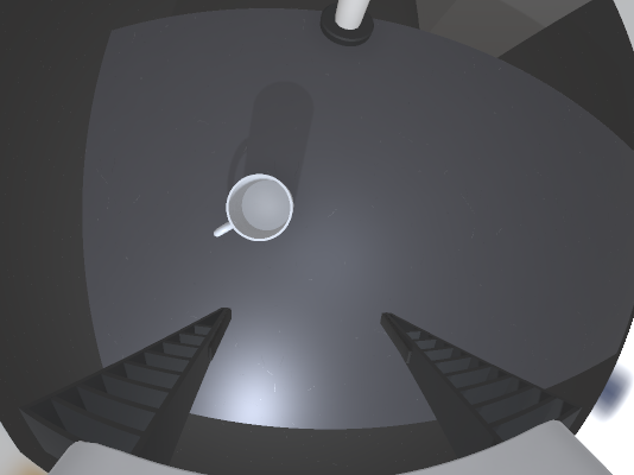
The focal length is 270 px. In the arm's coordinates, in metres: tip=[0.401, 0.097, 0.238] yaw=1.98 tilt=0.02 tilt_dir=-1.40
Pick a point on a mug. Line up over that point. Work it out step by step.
Mug: at (258, 208)
Where the gripper would land: (300, 232)
Offset right in the picture ~ -0.066 m
Offset up in the picture ~ 0.034 m
Picture right, in the arm's axes = (cos(yaw), sin(yaw)) = (cos(1.98), sin(1.98)) = (-0.398, 0.917)
Picture up, in the arm's axes = (-sin(yaw), cos(yaw)) = (-0.917, -0.398)
Move = offset right * picture right + offset up * picture up = -0.066 * (-0.398, 0.917) + 0.034 * (-0.917, -0.398) = (-0.005, -0.074) m
Target = tip + move = (0.401, 0.097) + (-0.005, -0.074) = (0.396, 0.023) m
Distance to move = sqrt((-0.005)**2 + (-0.074)**2) = 0.074 m
Lined up before moving (within 0.02 m)? 0.074 >= 0.02, so no
